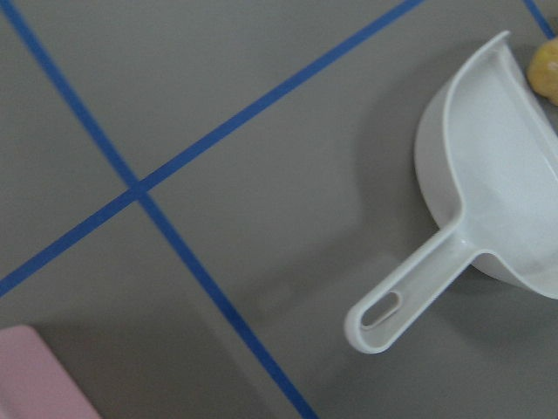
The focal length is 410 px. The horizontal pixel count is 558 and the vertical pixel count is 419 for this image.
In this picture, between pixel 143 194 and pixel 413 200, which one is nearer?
pixel 143 194

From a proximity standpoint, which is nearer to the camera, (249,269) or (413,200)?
(249,269)

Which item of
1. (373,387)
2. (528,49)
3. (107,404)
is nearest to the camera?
(107,404)

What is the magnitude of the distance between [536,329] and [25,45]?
498 mm

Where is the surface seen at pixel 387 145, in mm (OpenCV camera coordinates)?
(96, -59, 359)

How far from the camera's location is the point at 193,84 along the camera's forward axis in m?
0.334

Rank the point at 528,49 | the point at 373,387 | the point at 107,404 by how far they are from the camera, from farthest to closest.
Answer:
the point at 528,49 > the point at 373,387 > the point at 107,404

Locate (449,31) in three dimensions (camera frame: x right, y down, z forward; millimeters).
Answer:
(159, -168, 379)

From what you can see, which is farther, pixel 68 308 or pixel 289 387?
pixel 289 387

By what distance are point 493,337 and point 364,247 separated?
0.474 ft

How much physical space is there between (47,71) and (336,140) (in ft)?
0.779

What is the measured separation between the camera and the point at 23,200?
0.999ft

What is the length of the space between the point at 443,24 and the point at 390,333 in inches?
11.41

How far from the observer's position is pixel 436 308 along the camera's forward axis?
35.5cm

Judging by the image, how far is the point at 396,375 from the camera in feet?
1.130

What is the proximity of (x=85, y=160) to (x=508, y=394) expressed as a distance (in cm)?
41.2

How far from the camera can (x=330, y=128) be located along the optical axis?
1.152 ft

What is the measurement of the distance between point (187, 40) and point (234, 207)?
0.143 meters

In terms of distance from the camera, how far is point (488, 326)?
363mm

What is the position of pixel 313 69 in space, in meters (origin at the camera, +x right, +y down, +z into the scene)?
(0.030, -0.124, 0.353)

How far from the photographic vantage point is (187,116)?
331 millimetres

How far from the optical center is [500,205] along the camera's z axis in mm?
374

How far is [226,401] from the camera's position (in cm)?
31.7
